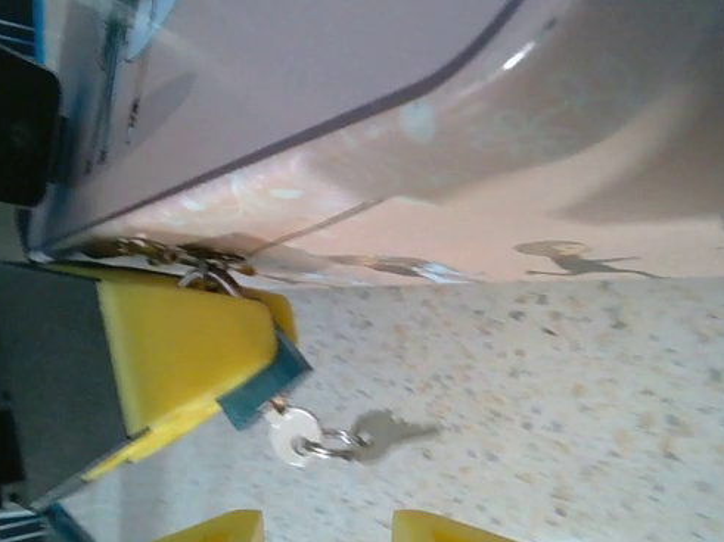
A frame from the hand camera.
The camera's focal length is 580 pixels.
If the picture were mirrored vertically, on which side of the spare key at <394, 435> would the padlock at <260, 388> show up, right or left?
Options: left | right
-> left
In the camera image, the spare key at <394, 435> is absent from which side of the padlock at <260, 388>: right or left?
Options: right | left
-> left
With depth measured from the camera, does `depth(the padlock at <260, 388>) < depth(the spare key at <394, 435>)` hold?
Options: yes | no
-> yes
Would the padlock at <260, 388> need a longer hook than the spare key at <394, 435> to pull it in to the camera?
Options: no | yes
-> no
